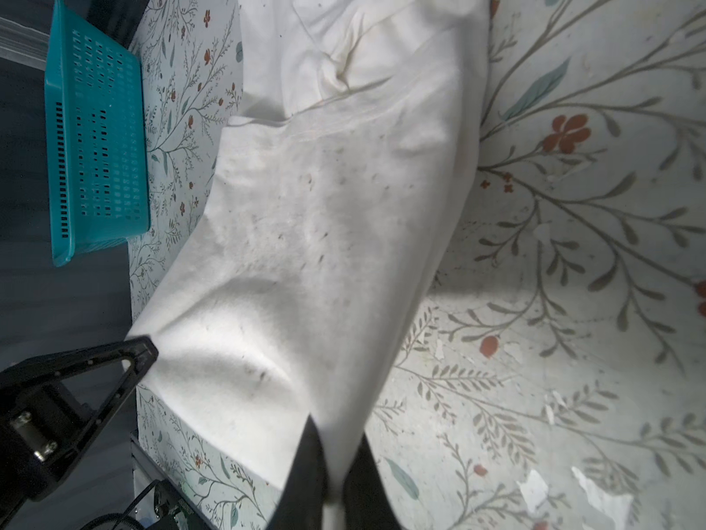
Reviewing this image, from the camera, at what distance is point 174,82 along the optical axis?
387mm

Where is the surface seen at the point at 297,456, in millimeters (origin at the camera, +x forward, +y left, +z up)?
(75, 14, -45)

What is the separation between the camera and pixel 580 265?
12.8cm

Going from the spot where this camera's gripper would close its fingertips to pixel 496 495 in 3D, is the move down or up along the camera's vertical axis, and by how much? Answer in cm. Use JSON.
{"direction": "down", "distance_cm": 5.7}

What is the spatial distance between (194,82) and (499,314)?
404mm

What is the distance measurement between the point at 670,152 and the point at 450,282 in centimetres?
9.1

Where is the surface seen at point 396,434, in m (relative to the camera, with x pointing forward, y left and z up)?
(0.187, -0.026, -0.098)

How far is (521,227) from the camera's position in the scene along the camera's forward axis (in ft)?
0.459

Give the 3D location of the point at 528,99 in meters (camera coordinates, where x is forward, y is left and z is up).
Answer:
(0.135, -0.078, 0.069)

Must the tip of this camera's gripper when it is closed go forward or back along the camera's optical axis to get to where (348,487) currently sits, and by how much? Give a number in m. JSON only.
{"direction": "back", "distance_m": 0.030}

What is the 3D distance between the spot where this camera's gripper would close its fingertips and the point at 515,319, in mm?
98

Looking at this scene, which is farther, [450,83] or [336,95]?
[336,95]

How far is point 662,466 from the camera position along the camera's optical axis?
11.6 cm

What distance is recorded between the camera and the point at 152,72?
44.1 cm

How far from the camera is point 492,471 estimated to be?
15.3 cm

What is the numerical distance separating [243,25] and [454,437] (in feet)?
1.056

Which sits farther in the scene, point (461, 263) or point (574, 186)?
point (461, 263)

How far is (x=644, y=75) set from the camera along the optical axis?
0.371 feet

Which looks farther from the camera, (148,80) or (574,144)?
(148,80)

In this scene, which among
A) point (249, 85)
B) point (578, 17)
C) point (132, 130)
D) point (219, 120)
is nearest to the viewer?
point (578, 17)

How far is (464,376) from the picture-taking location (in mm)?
160

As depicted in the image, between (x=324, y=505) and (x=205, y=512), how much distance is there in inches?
16.81

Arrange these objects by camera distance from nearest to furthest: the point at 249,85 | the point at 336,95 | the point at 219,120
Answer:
the point at 336,95, the point at 249,85, the point at 219,120

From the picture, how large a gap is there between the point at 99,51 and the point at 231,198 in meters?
0.419

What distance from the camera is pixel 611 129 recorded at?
120 mm

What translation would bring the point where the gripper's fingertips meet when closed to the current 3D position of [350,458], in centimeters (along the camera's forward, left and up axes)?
(-2.3, -0.6, 0.5)

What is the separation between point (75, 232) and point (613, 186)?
542mm
